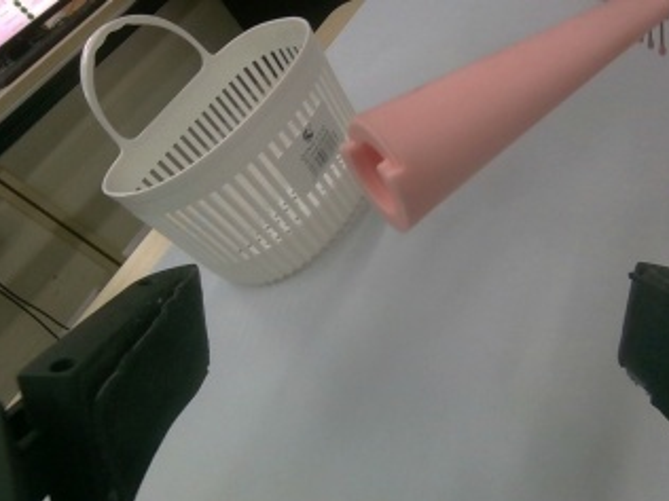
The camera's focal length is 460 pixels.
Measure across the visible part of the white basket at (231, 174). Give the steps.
Real size ≈ 16.1 cm
Edges: (212, 55), (238, 282)
Size in the image = √((238 − 212)² + (282 − 55)²) = 228 px
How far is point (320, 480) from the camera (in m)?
0.20
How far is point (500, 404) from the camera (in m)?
0.19
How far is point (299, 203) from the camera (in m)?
0.27
